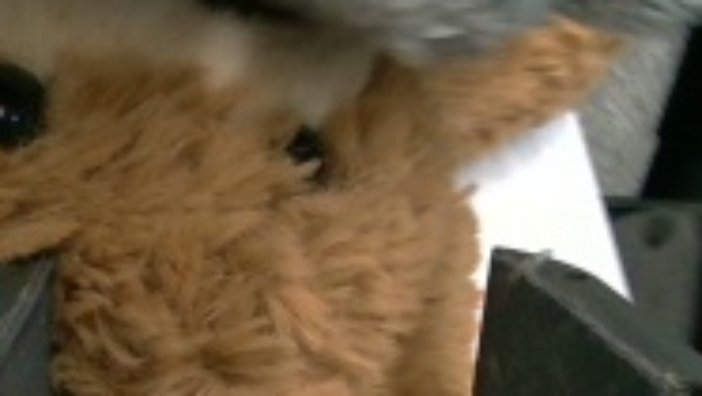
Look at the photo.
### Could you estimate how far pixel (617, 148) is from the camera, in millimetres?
Approx. 1144 millimetres

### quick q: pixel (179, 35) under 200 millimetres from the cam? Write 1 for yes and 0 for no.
1

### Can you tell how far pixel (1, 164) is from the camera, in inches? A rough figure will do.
Approx. 4 inches

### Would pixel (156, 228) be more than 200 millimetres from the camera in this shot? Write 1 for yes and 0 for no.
0

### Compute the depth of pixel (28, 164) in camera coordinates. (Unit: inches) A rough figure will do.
Approx. 4 inches

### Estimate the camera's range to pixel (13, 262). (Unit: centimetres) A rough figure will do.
Approx. 9 centimetres

